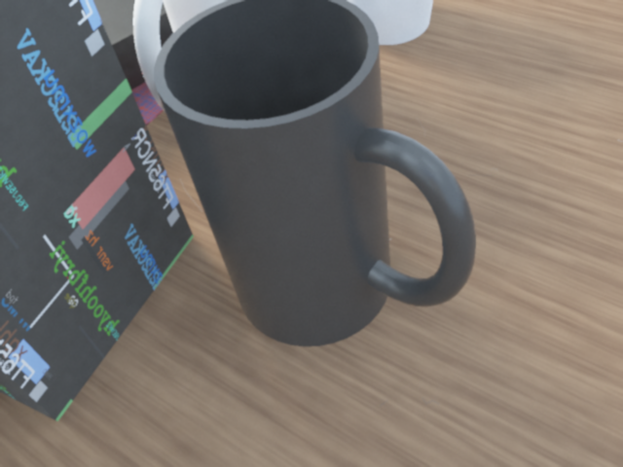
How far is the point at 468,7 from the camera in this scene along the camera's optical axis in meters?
0.38

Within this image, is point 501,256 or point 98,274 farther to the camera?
point 501,256

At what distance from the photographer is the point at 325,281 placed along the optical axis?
0.22 m

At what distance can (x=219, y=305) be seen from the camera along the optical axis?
0.27 m

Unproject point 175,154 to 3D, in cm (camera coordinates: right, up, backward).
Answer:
(-7.0, 4.1, -33.1)

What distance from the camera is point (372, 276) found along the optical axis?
230mm

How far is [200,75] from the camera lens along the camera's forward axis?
0.21 metres

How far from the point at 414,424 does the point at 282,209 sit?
95mm

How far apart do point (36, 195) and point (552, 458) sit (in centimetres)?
18.8

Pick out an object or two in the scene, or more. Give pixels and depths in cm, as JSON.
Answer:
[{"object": "mug", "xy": [303, 165], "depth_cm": 17.5}]

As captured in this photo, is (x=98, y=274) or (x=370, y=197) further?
(x=98, y=274)

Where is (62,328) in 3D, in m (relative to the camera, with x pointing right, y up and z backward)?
(-0.090, -0.034, -0.231)

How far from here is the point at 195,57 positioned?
203 mm

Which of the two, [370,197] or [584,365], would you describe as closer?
[370,197]

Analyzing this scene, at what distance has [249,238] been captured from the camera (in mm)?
202

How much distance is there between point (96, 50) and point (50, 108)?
0.085 ft

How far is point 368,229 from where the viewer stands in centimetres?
21.3

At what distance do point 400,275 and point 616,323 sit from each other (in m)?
0.09
